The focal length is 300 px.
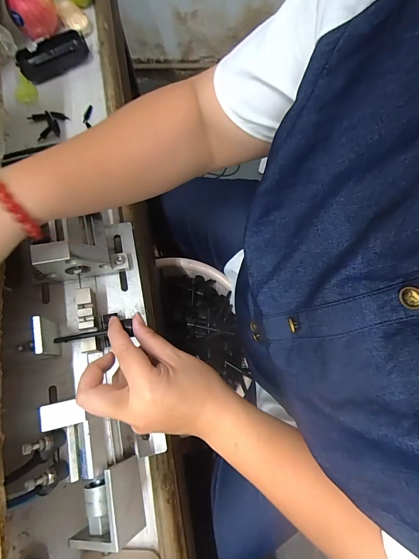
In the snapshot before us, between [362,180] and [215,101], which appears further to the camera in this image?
[215,101]

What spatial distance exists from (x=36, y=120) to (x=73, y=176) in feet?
1.02

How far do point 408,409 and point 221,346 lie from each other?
35.1 cm

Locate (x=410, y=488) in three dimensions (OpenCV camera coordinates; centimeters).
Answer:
(13.1, 13.7, 19.4)

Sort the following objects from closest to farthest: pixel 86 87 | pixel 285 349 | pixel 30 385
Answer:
pixel 285 349 < pixel 30 385 < pixel 86 87

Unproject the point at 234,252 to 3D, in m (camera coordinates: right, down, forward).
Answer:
(0.046, -0.049, 0.551)

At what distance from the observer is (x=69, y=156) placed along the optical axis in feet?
0.82

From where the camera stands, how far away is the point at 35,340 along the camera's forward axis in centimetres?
27.8

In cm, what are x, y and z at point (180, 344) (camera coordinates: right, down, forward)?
(-4.8, 10.9, 49.8)

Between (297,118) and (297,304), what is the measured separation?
0.14m

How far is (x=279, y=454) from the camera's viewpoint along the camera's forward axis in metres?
0.27

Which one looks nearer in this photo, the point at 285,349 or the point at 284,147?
the point at 284,147

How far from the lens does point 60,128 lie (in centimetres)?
46.4

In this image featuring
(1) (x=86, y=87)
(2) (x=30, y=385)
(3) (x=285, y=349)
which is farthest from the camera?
(1) (x=86, y=87)

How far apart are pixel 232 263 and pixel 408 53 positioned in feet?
1.26

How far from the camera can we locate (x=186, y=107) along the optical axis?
0.27m

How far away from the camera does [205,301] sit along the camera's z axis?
1.879 feet

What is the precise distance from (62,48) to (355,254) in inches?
22.62

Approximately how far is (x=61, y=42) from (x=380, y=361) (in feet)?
2.08

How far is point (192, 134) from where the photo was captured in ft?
0.91

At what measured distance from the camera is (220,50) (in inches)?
46.66

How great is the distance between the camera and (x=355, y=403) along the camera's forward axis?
20.3 centimetres

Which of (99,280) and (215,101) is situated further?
(99,280)
